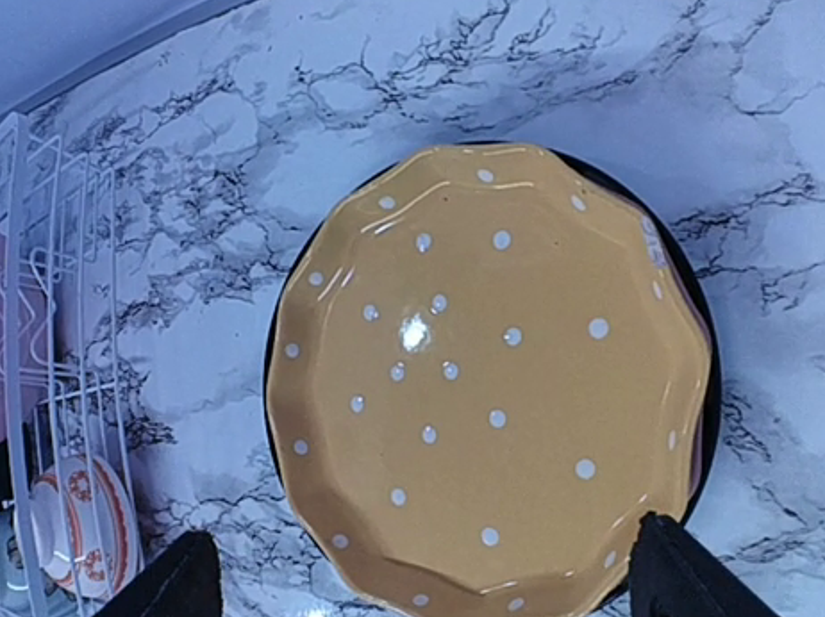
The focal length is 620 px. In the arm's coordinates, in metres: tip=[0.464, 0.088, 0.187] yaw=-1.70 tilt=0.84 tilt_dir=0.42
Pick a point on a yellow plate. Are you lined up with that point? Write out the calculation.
Yellow plate: at (490, 361)
Going straight down, the gripper lands at: (602, 468)
Gap right in the picture ~ -0.045 m
Gap up in the picture ~ 0.041 m
Picture right, in the arm's axes = (cos(yaw), sin(yaw)) = (cos(-1.70), sin(-1.70)) = (-0.129, -0.992)
Picture up, in the arm's axes = (-sin(yaw), cos(yaw)) = (0.992, -0.129)
Move = gap right * picture right + gap up * picture up = -0.045 * (-0.129, -0.992) + 0.041 * (0.992, -0.129) = (0.046, 0.039) m
Target = tip + move = (0.464, 0.088) + (0.046, 0.039) = (0.510, 0.127) m
Distance to move = sqrt(0.046**2 + 0.039**2) = 0.060 m
Lined up (within 0.02 m)? 0.060 >= 0.02, so no
